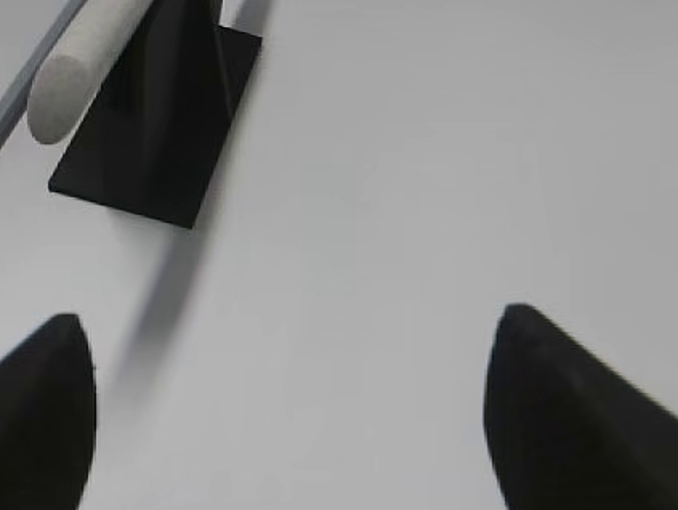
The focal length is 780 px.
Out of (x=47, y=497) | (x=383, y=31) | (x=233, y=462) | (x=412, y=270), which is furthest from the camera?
(x=383, y=31)

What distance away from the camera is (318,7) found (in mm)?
523

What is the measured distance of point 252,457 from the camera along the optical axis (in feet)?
1.14

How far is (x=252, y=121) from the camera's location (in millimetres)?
456

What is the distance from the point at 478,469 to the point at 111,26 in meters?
0.25

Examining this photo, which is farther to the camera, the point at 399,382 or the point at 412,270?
the point at 412,270

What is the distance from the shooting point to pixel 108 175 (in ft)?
1.24

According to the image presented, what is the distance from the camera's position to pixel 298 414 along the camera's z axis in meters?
0.36

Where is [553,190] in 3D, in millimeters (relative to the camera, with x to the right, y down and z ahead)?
(128, -39, 477)

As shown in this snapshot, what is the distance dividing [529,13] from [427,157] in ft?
0.57

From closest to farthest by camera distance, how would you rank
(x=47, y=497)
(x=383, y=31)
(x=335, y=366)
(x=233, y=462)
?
(x=47, y=497)
(x=233, y=462)
(x=335, y=366)
(x=383, y=31)

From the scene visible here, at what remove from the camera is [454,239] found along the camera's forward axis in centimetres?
43.9

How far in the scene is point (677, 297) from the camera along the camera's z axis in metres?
0.45

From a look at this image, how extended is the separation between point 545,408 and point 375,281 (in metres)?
0.31

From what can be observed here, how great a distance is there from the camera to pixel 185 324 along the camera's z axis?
14.76 inches

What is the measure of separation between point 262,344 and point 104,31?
17.0cm

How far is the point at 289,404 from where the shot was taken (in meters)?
0.36

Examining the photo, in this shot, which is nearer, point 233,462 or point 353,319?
point 233,462

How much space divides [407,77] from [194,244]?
19.1 cm

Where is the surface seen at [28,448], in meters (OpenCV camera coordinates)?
(-0.036, 0.022, 0.092)

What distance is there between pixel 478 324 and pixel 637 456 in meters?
0.33

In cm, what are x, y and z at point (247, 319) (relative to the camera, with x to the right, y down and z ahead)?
(-4.5, 3.2, 38.4)

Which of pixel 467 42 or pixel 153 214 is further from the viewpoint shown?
pixel 467 42
